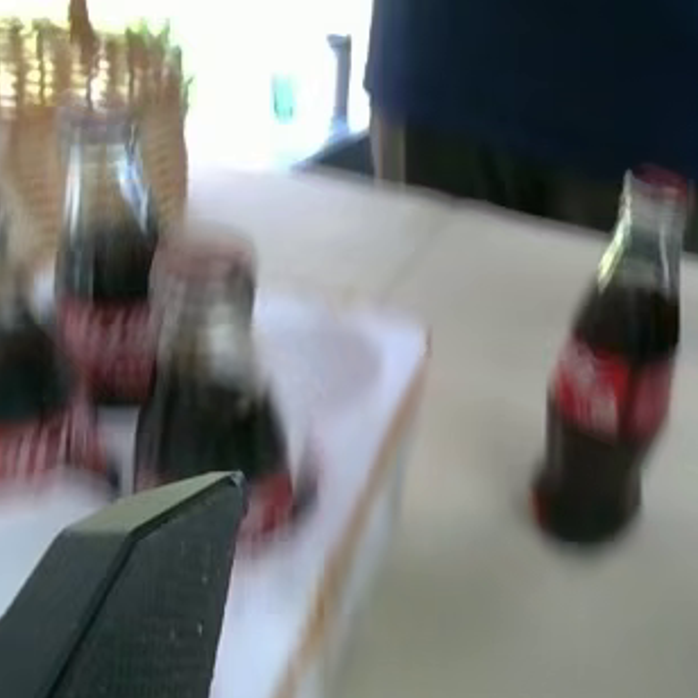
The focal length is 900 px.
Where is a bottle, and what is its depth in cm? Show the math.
Pixel: (617, 359)
Endpoints: (565, 348), (670, 366)
Size in the image = sqrt((670 - 565)**2 + (366 - 348)**2) = 107 px
True size ~ 4.3 cm
Distance from the camera = focal length * true size / size in the image = 900 * 4.3 / 107 = 36.2 cm
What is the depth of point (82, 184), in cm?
31.3
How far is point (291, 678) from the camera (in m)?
0.243
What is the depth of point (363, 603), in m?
0.381
